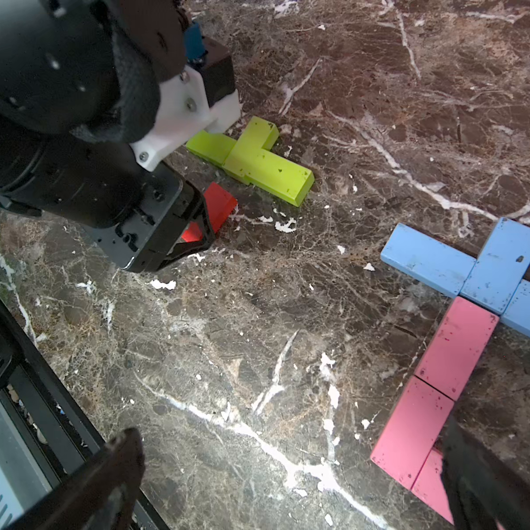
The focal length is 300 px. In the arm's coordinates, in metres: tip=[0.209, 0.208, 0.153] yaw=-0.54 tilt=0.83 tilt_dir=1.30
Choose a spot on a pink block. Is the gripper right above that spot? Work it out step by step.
Pink block: at (448, 361)
Going straight down, the gripper lands at: (343, 407)
Offset right in the picture ~ 0.074 m
Offset up in the picture ~ 0.030 m
Picture right, in the arm's axes = (cos(yaw), sin(yaw)) = (cos(-0.54), sin(-0.54)) = (0.858, -0.514)
Picture up, in the arm's axes = (-sin(yaw), cos(yaw)) = (0.514, 0.858)
Move = offset right * picture right + offset up * picture up = 0.074 * (0.858, -0.514) + 0.030 * (0.514, 0.858) = (0.079, -0.012) m
Goal = tip + move = (0.209, 0.208) + (0.079, -0.012) = (0.288, 0.196) m
Distance to move = sqrt(0.079**2 + (-0.012)**2) = 0.080 m
Lined up (within 0.02 m)? 0.080 >= 0.02, so no
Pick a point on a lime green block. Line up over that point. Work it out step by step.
Lime green block: at (210, 146)
Going straight down, the gripper lands at: (343, 407)
Offset right in the picture ~ -0.125 m
Offset up in the picture ~ 0.233 m
Picture right, in the arm's axes = (cos(yaw), sin(yaw)) = (cos(-0.54), sin(-0.54)) = (0.858, -0.514)
Picture up, in the arm's axes = (-sin(yaw), cos(yaw)) = (0.514, 0.858)
Move = offset right * picture right + offset up * picture up = -0.125 * (0.858, -0.514) + 0.233 * (0.514, 0.858) = (0.013, 0.264) m
Goal = tip + move = (0.209, 0.208) + (0.013, 0.264) = (0.222, 0.472) m
Distance to move = sqrt(0.013**2 + 0.264**2) = 0.264 m
Lined up to begin with (within 0.02 m)? 0.264 >= 0.02, so no
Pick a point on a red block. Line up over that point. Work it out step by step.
Red block: at (221, 203)
Going straight down, the gripper lands at: (343, 407)
Offset right in the picture ~ -0.108 m
Offset up in the picture ~ 0.168 m
Picture right, in the arm's axes = (cos(yaw), sin(yaw)) = (cos(-0.54), sin(-0.54)) = (0.858, -0.514)
Picture up, in the arm's axes = (-sin(yaw), cos(yaw)) = (0.514, 0.858)
Move = offset right * picture right + offset up * picture up = -0.108 * (0.858, -0.514) + 0.168 * (0.514, 0.858) = (-0.006, 0.200) m
Goal = tip + move = (0.209, 0.208) + (-0.006, 0.200) = (0.203, 0.408) m
Distance to move = sqrt((-0.006)**2 + 0.200**2) = 0.200 m
Lined up to begin with (within 0.02 m)? 0.200 >= 0.02, so no
